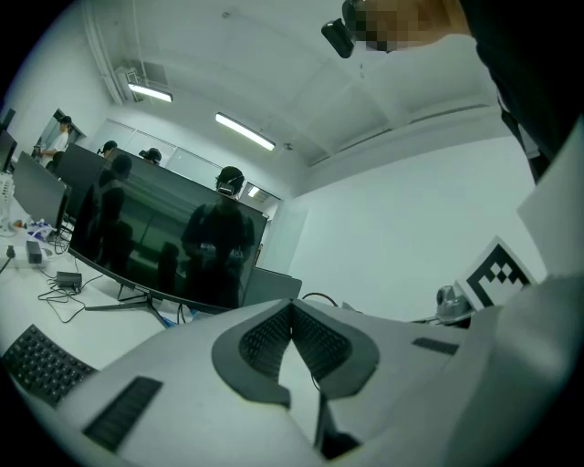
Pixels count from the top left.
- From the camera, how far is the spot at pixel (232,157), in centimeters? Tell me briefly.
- Measured from the camera, the spot at pixel (232,157) is 246.3 centimeters away.
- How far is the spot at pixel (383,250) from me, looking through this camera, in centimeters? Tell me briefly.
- Looking through the camera, the spot at pixel (383,250) is about 116.3 centimeters away.
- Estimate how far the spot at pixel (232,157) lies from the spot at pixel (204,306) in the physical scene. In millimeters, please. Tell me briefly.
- The distance from the spot at pixel (204,306) to the spot at pixel (232,157) is 2908 millimeters.
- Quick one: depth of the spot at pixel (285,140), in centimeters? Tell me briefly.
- The spot at pixel (285,140) is at a depth of 274.6 centimeters.
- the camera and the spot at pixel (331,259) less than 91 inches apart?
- yes
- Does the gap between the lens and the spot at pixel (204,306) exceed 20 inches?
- no
